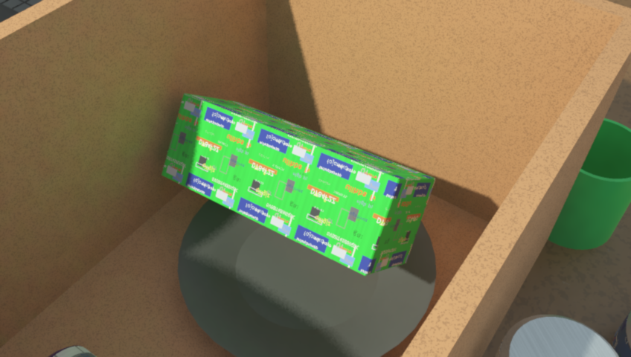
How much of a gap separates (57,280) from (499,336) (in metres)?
0.334

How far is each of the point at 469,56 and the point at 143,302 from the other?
30.5 centimetres

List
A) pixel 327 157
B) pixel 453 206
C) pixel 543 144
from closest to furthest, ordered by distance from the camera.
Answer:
pixel 543 144
pixel 327 157
pixel 453 206

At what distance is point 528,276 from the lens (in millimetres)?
523

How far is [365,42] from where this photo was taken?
0.517 m

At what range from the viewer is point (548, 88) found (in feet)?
1.462

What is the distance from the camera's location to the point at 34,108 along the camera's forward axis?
0.394 metres

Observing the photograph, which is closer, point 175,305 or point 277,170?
point 277,170

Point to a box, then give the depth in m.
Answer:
(298, 182), 0.441 m

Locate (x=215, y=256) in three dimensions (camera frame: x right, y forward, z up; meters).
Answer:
(-0.079, 0.511, -0.062)

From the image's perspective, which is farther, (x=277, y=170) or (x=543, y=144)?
(x=277, y=170)

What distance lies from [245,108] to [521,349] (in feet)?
0.939

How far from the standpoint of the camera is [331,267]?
0.515 m

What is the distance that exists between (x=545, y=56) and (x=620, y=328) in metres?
0.208

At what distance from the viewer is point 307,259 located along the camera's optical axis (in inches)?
20.47

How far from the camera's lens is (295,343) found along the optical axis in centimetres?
46.0

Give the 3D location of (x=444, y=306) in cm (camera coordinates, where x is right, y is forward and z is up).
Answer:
(4.9, 24.4, -4.9)

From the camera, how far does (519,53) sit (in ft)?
1.453
